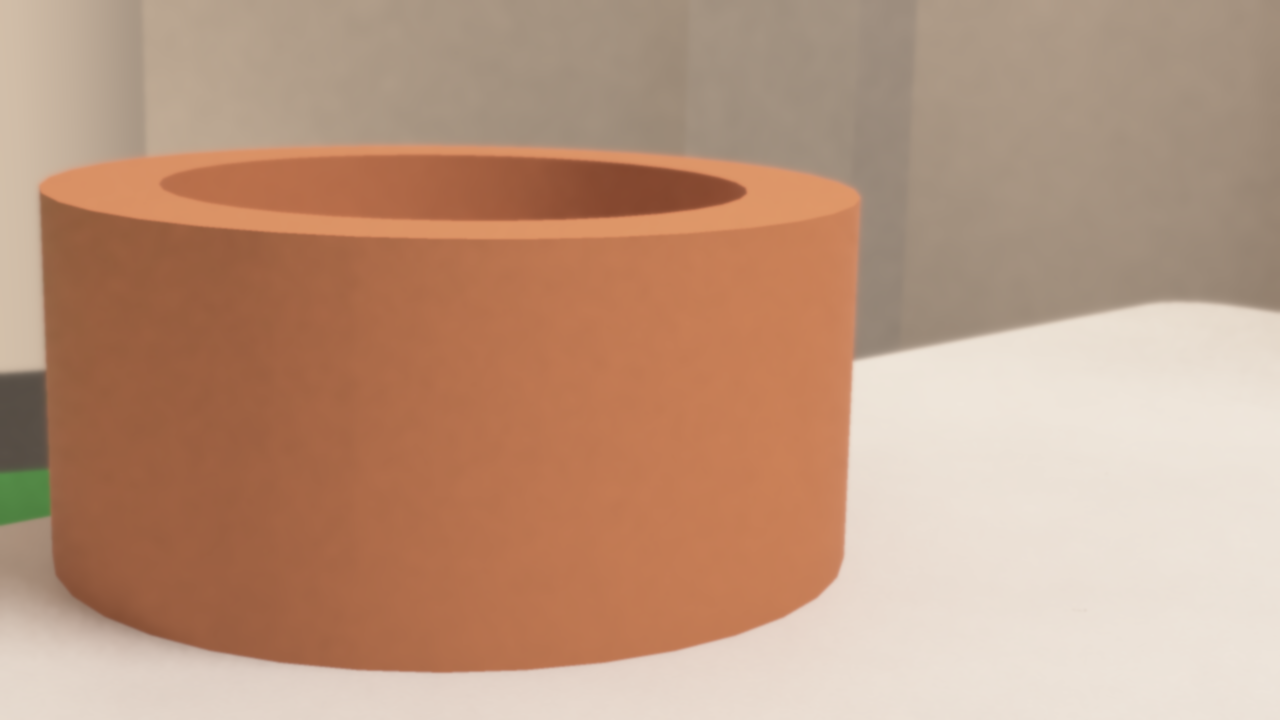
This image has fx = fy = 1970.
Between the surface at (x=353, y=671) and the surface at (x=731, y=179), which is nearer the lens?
the surface at (x=353, y=671)
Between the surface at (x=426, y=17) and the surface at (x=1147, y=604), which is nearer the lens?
the surface at (x=1147, y=604)
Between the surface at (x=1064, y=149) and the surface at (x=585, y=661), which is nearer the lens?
the surface at (x=585, y=661)
